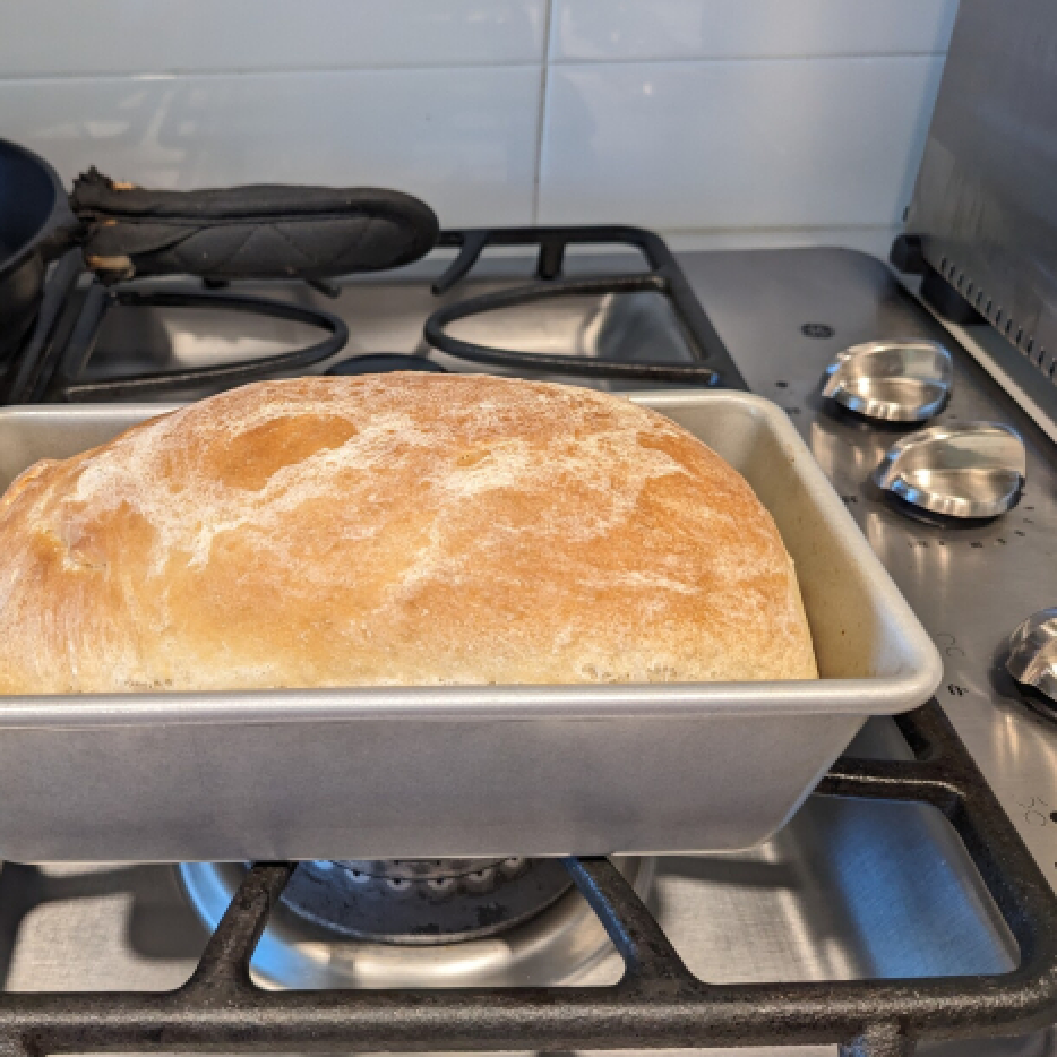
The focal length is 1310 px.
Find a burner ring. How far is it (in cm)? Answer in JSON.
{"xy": [424, 965], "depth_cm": 33.0}
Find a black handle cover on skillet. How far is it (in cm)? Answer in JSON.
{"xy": [247, 229], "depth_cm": 45.3}
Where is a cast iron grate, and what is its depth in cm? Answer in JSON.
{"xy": [433, 329], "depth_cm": 48.8}
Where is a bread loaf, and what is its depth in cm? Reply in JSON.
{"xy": [379, 551], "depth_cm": 30.4}
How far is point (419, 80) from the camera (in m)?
0.532
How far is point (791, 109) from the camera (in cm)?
54.1
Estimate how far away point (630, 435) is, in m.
0.330
